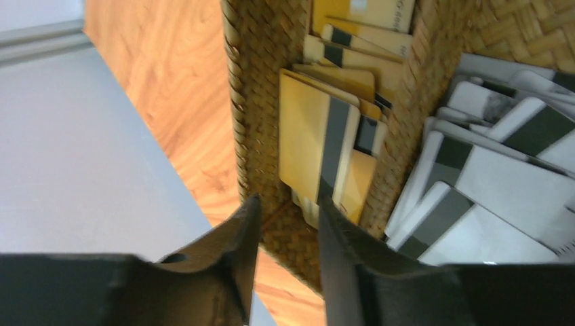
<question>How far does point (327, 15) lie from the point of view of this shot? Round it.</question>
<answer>approximately 15 centimetres</answer>
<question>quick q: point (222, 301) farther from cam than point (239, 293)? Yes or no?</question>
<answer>no</answer>
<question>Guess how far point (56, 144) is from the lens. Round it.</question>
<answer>approximately 41 centimetres</answer>
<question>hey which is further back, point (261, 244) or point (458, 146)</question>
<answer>point (261, 244)</answer>
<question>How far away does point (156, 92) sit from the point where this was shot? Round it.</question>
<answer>approximately 35 centimetres</answer>
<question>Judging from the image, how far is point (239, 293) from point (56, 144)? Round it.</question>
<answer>approximately 45 centimetres</answer>
